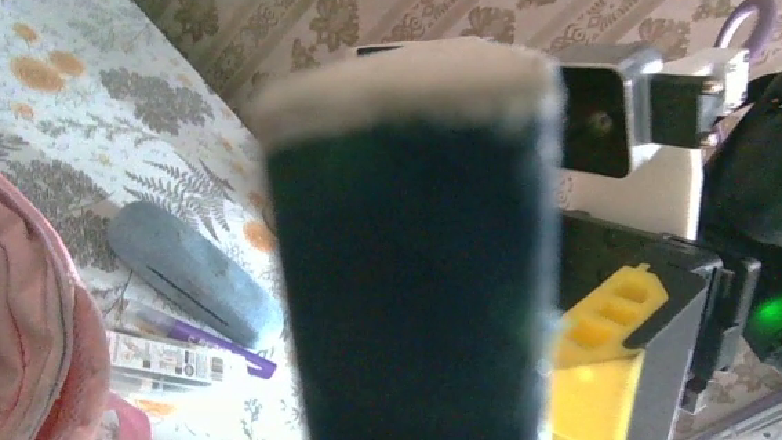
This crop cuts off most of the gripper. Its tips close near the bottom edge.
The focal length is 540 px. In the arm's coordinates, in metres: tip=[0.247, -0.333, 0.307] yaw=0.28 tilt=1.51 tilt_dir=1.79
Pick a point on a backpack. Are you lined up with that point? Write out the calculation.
Backpack: pixel (24, 362)
Where the gripper would land if lowered straight down: below the image
Offset right in the image ≈ -0.070 m
Offset up in the image ≈ 0.122 m
Image right, in the arm's axes = (cos(yaw), sin(yaw)) = (cos(0.28), sin(0.28)) = (0.961, 0.276)
Image up, in the arm's axes = (-sin(yaw), cos(yaw)) = (-0.276, 0.961)
Move = offset right × image right + offset up × image up = -0.070 × (0.961, 0.276) + 0.122 × (-0.276, 0.961) = (-0.101, 0.098) m
Goal = tip + move = (0.247, -0.333) + (-0.101, 0.098) = (0.146, -0.235) m
Length of the move = √((-0.101)² + 0.098²) = 0.141 m
Lined up (within 0.02 m)? 0.141 ≥ 0.02, so no
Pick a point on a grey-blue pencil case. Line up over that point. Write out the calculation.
Grey-blue pencil case: pixel (191, 272)
Where the gripper would land if lowered straight down: below the image
Offset right in the image ≈ -0.027 m
Offset up in the image ≈ 0.283 m
Image right, in the arm's axes = (cos(yaw), sin(yaw)) = (cos(0.28), sin(0.28)) = (0.961, 0.276)
Image up, in the arm's axes = (-sin(yaw), cos(yaw)) = (-0.276, 0.961)
Move = offset right × image right + offset up × image up = -0.027 × (0.961, 0.276) + 0.283 × (-0.276, 0.961) = (-0.104, 0.265) m
Goal = tip + move = (0.247, -0.333) + (-0.104, 0.265) = (0.143, -0.068) m
Length of the move = √((-0.104)² + 0.265²) = 0.285 m
Lined up before moving (within 0.02 m)? 0.285 ≥ 0.02, so no
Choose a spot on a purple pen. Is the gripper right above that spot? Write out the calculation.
Purple pen: pixel (242, 353)
Where the gripper would land if lowered straight down: below the image
Offset right in the image ≈ 0.044 m
Offset up in the image ≈ 0.264 m
Image right, in the arm's axes = (cos(yaw), sin(yaw)) = (cos(0.28), sin(0.28)) = (0.961, 0.276)
Image up, in the arm's axes = (-sin(yaw), cos(yaw)) = (-0.276, 0.961)
Move = offset right × image right + offset up × image up = 0.044 × (0.961, 0.276) + 0.264 × (-0.276, 0.961) = (-0.031, 0.266) m
Goal = tip + move = (0.247, -0.333) + (-0.031, 0.266) = (0.216, -0.067) m
Length of the move = √((-0.031)² + 0.266²) = 0.268 m
Lined up (within 0.02 m)? 0.268 ≥ 0.02, so no
